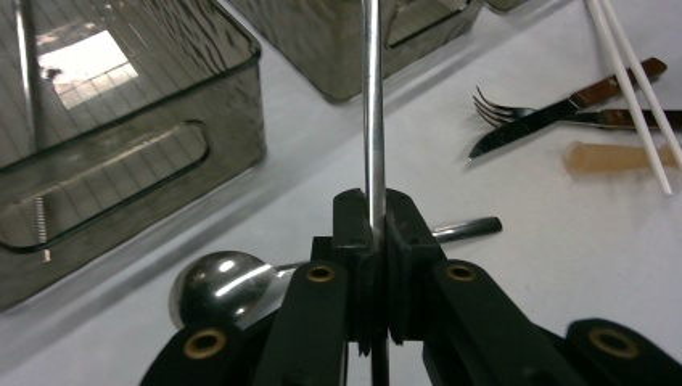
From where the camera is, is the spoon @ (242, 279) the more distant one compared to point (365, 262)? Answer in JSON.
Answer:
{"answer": true}
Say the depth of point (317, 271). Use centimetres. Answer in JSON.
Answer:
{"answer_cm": 7.3}
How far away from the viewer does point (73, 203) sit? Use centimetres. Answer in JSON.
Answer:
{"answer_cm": 17.9}
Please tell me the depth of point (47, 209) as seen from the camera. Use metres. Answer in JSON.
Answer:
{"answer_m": 0.176}
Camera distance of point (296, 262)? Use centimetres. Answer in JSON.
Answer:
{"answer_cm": 18.1}
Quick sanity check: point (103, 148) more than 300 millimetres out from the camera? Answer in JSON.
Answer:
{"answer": false}
